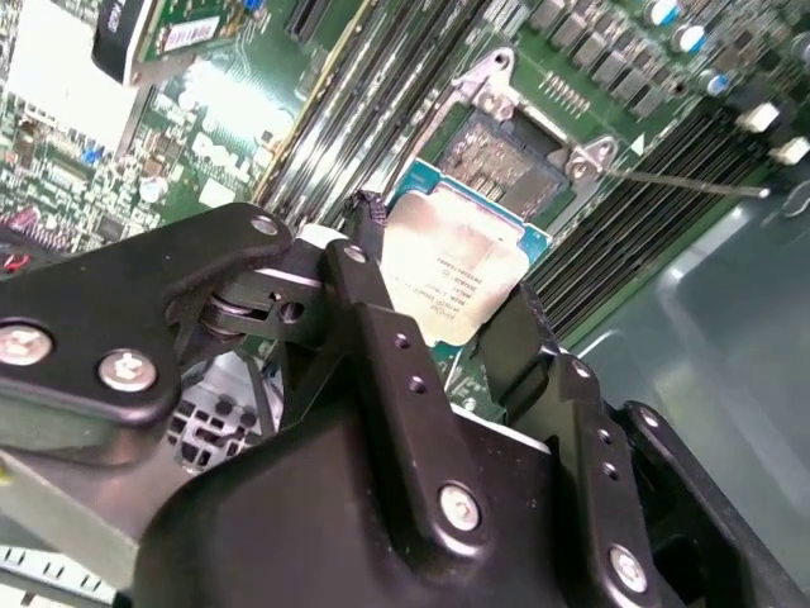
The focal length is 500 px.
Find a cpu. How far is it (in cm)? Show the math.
Pixel: (454, 269)
Endpoints: (385, 221), (504, 300)
Span in pixels = √((504 − 385)² + (300 − 221)²) = 143 px
Physical span ≈ 4.4 cm
Depth = focal length × physical span / span in pixels = 500 × 4.4 / 143 = 15.4 cm
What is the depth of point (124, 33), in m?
0.127
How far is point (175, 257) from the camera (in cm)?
8.6
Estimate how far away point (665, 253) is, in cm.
23.0
